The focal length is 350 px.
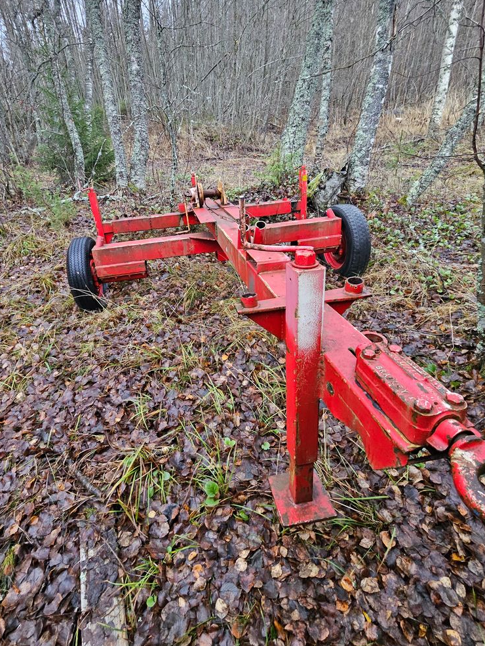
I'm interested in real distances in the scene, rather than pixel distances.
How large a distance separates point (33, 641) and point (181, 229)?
5211 mm

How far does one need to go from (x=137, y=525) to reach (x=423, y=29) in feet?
64.2

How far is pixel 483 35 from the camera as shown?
196cm

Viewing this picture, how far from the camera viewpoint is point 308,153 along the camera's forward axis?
37.4 ft

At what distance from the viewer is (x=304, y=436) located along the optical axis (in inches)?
65.5

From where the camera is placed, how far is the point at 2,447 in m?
2.74

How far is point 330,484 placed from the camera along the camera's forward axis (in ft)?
7.76

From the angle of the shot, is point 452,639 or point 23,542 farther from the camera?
point 23,542

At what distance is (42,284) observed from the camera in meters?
4.69

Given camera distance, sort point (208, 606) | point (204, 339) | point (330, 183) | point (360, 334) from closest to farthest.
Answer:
1. point (360, 334)
2. point (208, 606)
3. point (204, 339)
4. point (330, 183)

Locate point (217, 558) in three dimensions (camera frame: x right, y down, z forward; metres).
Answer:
(-0.15, 1.31, 2.12)

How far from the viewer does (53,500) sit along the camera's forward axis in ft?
7.89

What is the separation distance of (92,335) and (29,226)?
431 cm

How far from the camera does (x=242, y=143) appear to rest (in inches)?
528

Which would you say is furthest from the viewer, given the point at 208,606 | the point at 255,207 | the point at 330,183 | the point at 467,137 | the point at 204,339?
the point at 467,137

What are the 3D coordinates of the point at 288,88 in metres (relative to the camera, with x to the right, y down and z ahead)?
(2.07, -10.62, 15.24)

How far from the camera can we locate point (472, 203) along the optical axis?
608 centimetres

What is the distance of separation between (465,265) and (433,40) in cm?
1511

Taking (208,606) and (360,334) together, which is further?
(208,606)

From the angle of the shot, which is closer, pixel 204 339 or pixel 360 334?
pixel 360 334

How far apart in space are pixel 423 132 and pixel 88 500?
1308 cm

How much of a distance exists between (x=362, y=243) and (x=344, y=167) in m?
2.36

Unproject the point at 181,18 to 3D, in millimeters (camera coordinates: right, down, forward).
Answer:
(-2309, -11512, 12235)
